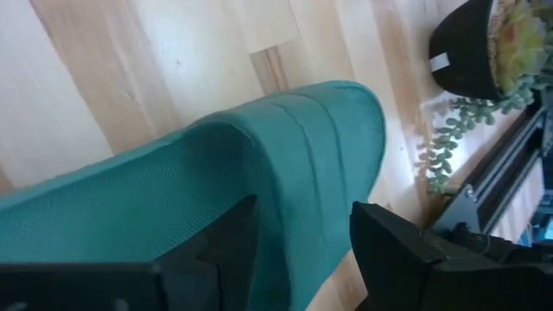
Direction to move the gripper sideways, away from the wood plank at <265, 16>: right.
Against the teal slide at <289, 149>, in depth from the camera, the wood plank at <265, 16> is farther.
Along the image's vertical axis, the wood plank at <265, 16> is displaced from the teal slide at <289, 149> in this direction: up.
